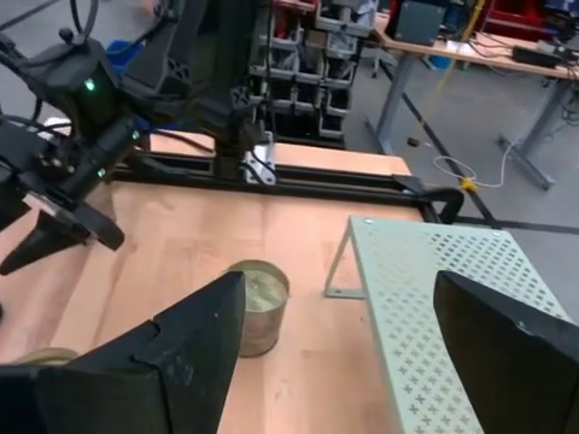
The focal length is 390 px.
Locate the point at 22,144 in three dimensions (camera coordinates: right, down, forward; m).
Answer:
(-0.245, -0.067, 0.361)

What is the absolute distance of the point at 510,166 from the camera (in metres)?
2.853

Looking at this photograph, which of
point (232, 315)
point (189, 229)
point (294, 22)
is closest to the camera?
point (232, 315)

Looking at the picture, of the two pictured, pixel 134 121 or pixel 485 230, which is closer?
pixel 134 121

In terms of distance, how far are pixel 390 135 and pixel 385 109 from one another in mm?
271

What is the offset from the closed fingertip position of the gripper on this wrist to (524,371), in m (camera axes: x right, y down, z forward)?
(0.029, 0.009, -0.040)

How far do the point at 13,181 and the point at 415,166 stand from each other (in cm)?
246.3

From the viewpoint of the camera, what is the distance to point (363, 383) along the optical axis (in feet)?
1.478

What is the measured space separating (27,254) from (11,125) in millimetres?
125

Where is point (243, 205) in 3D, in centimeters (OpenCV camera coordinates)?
(-7.8, -1.9, 66.5)

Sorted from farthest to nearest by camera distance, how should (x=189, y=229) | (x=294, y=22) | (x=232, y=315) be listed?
(x=294, y=22), (x=189, y=229), (x=232, y=315)

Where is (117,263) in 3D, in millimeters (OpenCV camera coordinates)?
(-231, 63, 528)

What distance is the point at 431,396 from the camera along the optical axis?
30.3cm

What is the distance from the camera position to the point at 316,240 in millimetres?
625

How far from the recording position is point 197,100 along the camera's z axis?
49.6cm

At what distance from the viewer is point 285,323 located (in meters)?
0.496

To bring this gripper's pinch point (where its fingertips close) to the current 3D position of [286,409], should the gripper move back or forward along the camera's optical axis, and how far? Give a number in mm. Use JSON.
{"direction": "forward", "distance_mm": 305}

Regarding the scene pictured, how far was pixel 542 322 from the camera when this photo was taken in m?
0.072

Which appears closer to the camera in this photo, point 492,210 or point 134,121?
point 134,121

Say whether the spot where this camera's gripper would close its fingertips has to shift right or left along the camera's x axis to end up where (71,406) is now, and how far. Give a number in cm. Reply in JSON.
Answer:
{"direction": "left", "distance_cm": 3.6}

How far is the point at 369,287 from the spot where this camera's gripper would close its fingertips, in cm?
28.6

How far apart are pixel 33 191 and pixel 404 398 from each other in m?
0.398

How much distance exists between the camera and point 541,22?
255.6cm

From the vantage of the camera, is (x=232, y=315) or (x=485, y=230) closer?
(x=232, y=315)

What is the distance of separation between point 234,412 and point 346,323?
182mm

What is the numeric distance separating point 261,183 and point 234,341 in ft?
1.965

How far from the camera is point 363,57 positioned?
3.848 m
